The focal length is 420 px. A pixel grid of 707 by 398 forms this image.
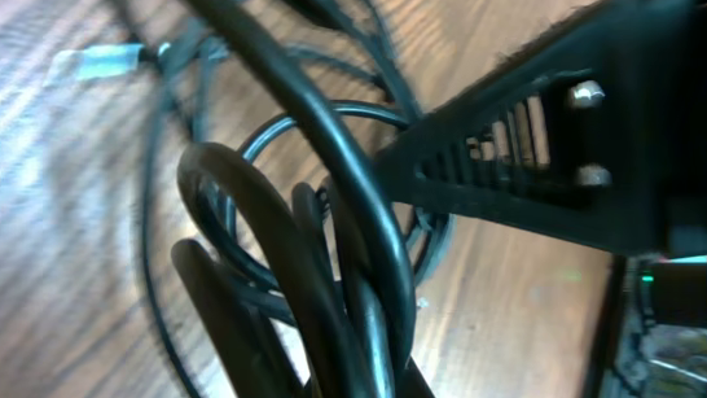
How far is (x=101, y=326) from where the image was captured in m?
0.172

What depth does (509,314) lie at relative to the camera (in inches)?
12.83

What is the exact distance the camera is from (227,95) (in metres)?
0.215

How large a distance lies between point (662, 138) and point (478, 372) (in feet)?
0.805

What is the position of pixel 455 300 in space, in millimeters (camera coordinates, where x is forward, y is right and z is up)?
(292, 72, -71)

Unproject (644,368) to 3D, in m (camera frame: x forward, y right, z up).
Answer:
(0.394, 0.288, -0.168)

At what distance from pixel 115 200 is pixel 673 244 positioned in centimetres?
19.8

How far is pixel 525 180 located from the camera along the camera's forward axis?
121 mm

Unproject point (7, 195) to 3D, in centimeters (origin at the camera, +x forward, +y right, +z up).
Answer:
(16.1, -12.8, 0.1)

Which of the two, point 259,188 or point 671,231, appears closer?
point 259,188

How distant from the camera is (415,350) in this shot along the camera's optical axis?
0.869 ft

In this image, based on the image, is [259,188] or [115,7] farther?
[115,7]

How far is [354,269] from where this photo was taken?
0.072 m

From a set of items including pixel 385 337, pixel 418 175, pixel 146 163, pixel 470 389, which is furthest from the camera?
pixel 470 389

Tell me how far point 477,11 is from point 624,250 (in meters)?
0.297

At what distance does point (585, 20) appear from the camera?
0.097 m

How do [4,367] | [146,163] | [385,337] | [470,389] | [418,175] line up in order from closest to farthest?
1. [385,337]
2. [418,175]
3. [4,367]
4. [146,163]
5. [470,389]

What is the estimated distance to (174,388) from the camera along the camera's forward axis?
0.184m

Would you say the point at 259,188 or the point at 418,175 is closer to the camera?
the point at 259,188

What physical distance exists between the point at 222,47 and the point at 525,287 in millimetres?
287

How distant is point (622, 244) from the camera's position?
109 mm

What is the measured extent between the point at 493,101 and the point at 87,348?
0.175 m

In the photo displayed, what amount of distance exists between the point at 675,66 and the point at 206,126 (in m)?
0.184
